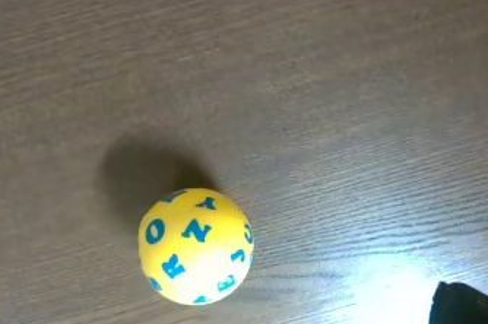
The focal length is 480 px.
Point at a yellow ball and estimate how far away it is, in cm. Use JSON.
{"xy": [195, 232], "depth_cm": 24.7}
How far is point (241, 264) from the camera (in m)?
0.256
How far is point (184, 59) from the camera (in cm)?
29.5
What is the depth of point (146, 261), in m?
0.255
